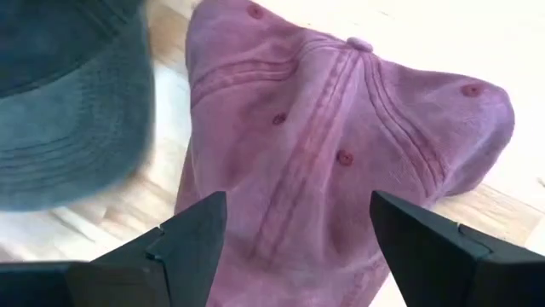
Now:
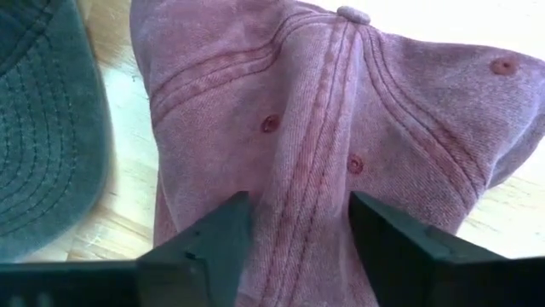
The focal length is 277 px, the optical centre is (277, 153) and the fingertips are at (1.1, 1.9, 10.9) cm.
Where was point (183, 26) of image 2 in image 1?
[225, 38]
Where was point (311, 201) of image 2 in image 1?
[303, 174]
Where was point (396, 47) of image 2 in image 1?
[393, 72]
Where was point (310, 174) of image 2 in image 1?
[305, 155]
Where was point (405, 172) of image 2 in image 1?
[385, 165]
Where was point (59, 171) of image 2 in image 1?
[113, 138]
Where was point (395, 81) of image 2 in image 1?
[390, 98]
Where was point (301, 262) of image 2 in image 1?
[288, 219]
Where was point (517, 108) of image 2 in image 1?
[477, 123]
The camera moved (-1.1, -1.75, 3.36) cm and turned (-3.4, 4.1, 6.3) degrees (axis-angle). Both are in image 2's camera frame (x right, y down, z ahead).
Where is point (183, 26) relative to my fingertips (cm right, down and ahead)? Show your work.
Same point in image 1: (225, 38)
Lens distortion: small
Corrected for the turn = (225, 38) rotated by (3.4, -4.1, -6.3) degrees = (189, 24)
Shift in x = 189 - 183 = 6 px, too small to triangulate
Estimated depth ~ 11.7 cm
Right of the camera = (x - centre x) * depth / focal length = (183 - 277) * 11.7 / 277 = -4.0 cm
Down from the camera = (y - centre y) * depth / focal length = (26 - 153) * 11.7 / 277 = -5.4 cm
From the fingertips = (right, down, depth) - fingertips = (-4.0, -5.4, 11.7) - (1.1, 1.9, 10.9) = (-5.1, -7.3, 0.8) cm
Between the fingers? no
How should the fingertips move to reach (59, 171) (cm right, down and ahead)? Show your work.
Same point in image 1: (113, 138)
Lens distortion: small
Corrected for the turn = (113, 138) rotated by (3.4, -4.1, -6.3) degrees = (83, 141)
Shift in y = 141 - 171 = -30 px
Pixels from centre = 141 - 153 = -12 px
Depth = (focal length * move down - pixels from centre * move ahead) / shift = (277 * (-1.75) - (-12) * 3.36) / (-30) = (-484.75 - (-40.32)) / (-30) = -444.43 / (-30) = 14.8 cm
Right of the camera ~ -11.8 cm
Down from the camera ~ 1.0 cm
From the fingertips = (right, down, depth) - fingertips = (-11.8, 1.0, 14.8) - (1.1, 1.9, 10.9) = (-12.9, -0.9, 3.9) cm
Between the fingers? no
